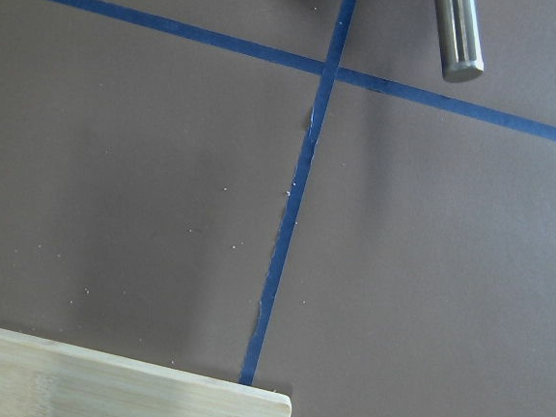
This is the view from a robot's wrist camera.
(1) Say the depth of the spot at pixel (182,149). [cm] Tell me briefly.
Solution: Around 32.6 cm.
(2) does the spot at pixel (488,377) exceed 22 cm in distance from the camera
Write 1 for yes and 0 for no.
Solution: 1
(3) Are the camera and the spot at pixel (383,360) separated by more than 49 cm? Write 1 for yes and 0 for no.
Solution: 0
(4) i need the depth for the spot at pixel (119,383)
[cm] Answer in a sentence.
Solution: That's 31.5 cm.
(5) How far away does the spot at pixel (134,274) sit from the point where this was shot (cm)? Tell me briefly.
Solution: About 32.8 cm.
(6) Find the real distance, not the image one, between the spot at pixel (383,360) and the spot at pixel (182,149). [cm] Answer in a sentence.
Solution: It's about 21.7 cm.
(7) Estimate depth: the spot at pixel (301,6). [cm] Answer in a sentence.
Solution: I'd say 32.8 cm.
